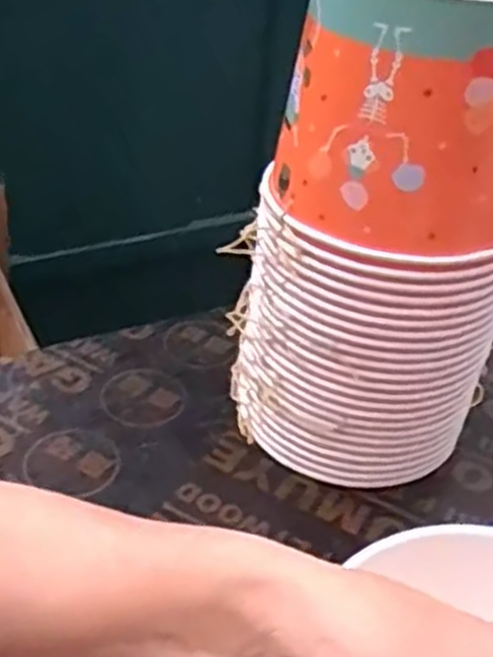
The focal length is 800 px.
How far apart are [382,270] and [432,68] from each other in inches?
4.43

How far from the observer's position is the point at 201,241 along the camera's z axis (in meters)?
1.552

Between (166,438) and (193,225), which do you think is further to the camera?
(193,225)

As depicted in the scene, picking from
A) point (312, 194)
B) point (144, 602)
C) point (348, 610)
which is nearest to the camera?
point (348, 610)

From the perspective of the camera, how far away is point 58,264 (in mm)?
1487

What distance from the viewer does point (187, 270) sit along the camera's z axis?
5.116 ft

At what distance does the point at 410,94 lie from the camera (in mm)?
400

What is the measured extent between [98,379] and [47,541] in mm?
321

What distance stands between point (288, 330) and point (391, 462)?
0.124m

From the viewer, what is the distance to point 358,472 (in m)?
0.545

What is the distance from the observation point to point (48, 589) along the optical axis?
11.22 inches

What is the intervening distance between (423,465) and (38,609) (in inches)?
13.18

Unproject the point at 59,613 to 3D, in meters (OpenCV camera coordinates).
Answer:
(-0.067, 0.103, 0.285)

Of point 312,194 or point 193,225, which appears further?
point 193,225

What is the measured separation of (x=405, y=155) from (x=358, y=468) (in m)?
0.224

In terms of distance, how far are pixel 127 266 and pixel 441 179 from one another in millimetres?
1154

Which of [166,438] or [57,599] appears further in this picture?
[166,438]

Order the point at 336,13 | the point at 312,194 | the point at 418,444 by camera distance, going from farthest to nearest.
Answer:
the point at 418,444 → the point at 312,194 → the point at 336,13

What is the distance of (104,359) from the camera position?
63.0cm

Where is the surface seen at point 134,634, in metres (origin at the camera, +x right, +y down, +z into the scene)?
(-0.039, 0.107, 0.279)

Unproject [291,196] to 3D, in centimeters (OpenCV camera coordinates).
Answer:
(2.6, -7.7, 46.5)

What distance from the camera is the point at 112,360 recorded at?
63.0 centimetres

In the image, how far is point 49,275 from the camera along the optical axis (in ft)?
4.868
